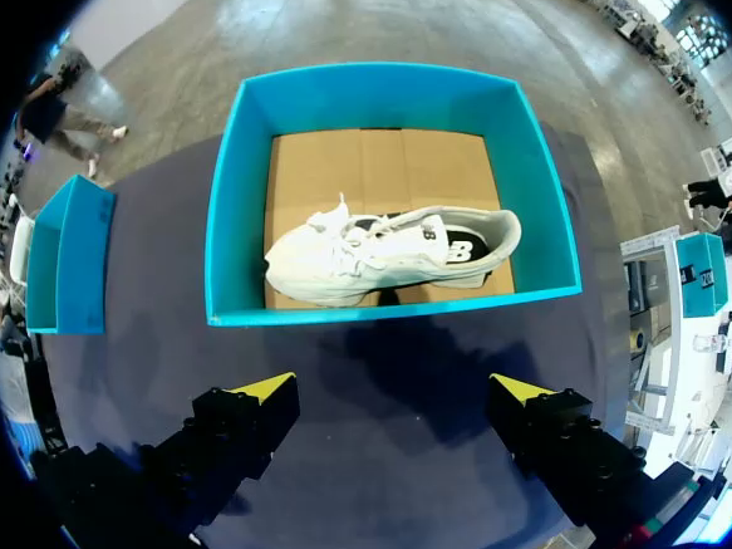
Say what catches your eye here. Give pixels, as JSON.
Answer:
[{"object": "shoebox", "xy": [389, 303]}]

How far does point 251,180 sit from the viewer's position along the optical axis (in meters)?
0.31

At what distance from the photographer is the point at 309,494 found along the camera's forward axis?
0.984 ft

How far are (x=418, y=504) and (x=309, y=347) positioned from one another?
31.1 centimetres

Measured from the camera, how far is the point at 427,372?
33.1 cm

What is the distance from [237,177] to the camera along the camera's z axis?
0.869 feet

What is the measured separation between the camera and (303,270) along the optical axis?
277mm

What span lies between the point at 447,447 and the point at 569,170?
558 mm

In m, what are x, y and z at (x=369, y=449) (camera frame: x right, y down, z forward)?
(-0.001, 0.245, 0.314)

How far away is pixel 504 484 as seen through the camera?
0.30 metres

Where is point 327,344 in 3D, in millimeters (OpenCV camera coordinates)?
(-52, 91, 336)

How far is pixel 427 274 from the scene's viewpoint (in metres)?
0.24

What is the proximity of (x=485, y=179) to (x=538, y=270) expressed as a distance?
0.17m

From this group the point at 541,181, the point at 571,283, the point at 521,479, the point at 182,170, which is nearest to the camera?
the point at 571,283

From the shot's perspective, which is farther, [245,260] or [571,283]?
[245,260]

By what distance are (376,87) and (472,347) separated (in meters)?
0.38

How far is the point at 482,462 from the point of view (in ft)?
1.01

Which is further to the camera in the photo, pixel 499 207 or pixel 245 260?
pixel 499 207
